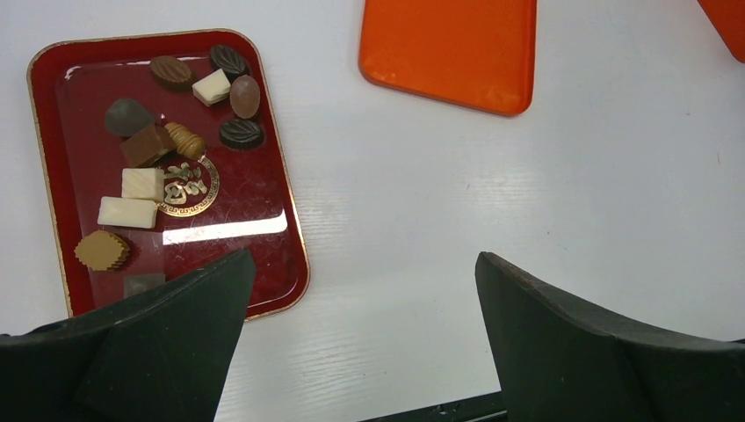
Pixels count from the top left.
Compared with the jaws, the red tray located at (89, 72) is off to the left.
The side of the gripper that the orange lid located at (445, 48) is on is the right.
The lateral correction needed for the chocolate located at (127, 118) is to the left.
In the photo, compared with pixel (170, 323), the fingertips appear higher.
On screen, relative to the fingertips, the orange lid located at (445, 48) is higher.
